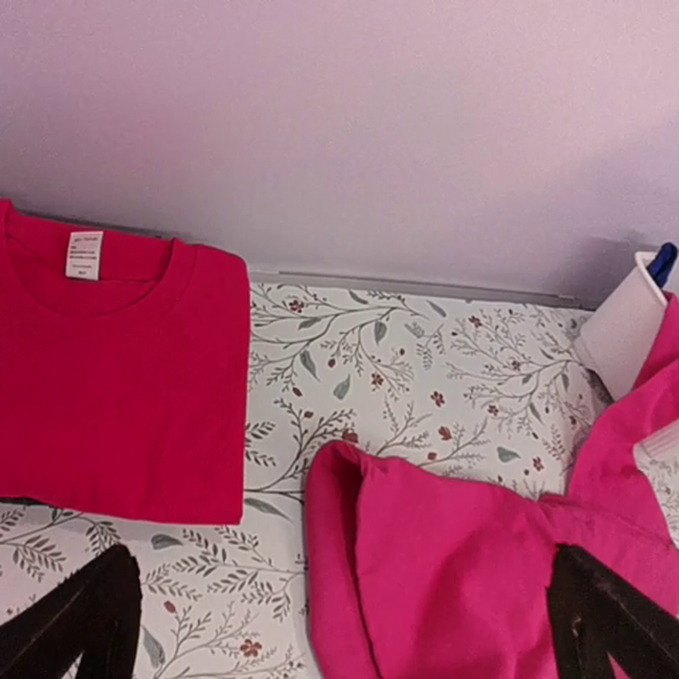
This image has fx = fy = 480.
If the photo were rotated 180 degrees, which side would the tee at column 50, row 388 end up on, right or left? Right
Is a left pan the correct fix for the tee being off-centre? Yes
